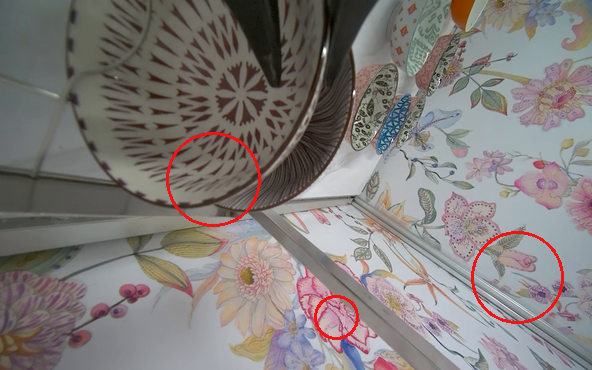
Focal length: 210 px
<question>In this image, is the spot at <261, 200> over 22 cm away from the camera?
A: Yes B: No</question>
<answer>B</answer>
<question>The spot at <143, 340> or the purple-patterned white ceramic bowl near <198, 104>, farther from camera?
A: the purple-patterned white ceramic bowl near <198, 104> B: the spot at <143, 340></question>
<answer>B</answer>
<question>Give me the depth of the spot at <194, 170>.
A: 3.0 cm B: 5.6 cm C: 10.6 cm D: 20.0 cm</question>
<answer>C</answer>
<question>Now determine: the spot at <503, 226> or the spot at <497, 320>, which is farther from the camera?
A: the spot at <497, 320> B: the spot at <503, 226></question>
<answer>B</answer>
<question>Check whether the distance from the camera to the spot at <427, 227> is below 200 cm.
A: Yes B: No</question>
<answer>A</answer>
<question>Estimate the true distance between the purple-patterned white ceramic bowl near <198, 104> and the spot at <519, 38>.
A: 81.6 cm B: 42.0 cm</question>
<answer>A</answer>
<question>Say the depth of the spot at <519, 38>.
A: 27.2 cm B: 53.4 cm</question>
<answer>B</answer>
